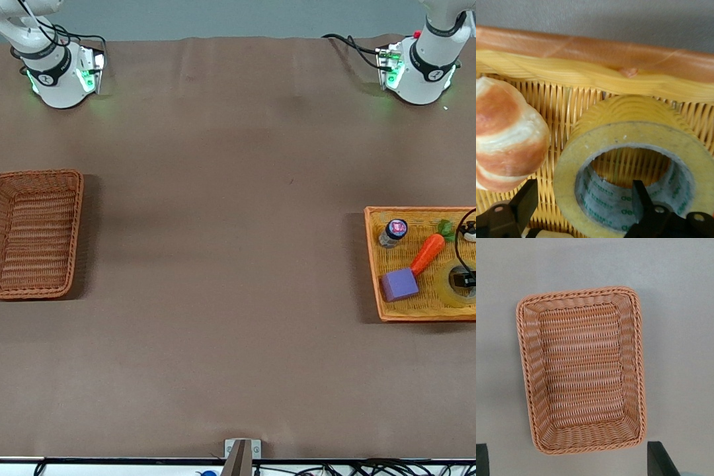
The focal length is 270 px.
**Gripper aimed at the basket at <583, 369>, within 0.8 inches? (Y/N)**
N.

**Does the TCP fall short of the basket at <583, 369> after 11 inches along its heading? (Y/N)**
Y.

